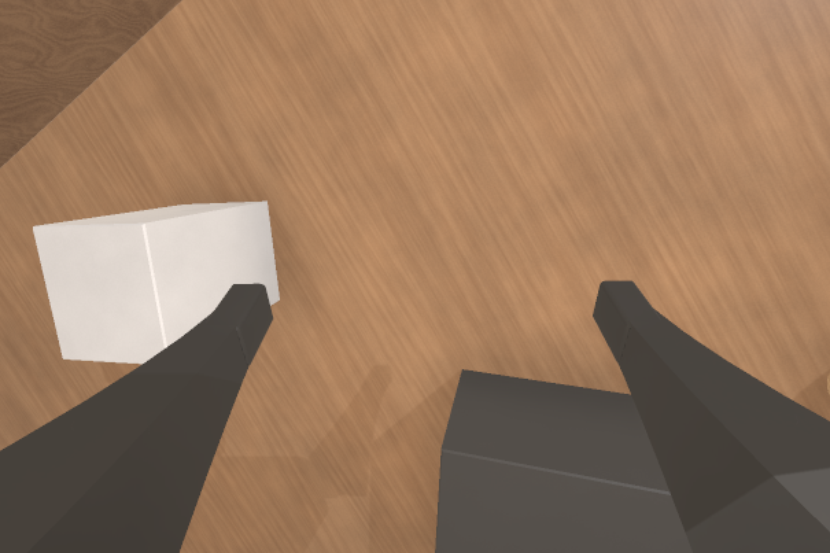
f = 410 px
(1) How much should the hand move up or down, in its own frame, to line up with the surface at (x=659, y=498), in mm?
Solution: 110mm down
(2) Up or down, in the image from the gripper's camera, to point the fingers at the surface at (x=421, y=457)?
Solution: down
(3) Looking at the image, is the box at pixel (x=150, y=275) situated on the gripper's left or right?
Solution: left
(4) How far in the gripper's pointing direction does the box at pixel (x=150, y=275) lie beyond the fingertips, in mm?
Solution: 64mm
(5) What direction, left or right, puts the gripper in line with the surface at (x=659, y=498)?
Solution: right
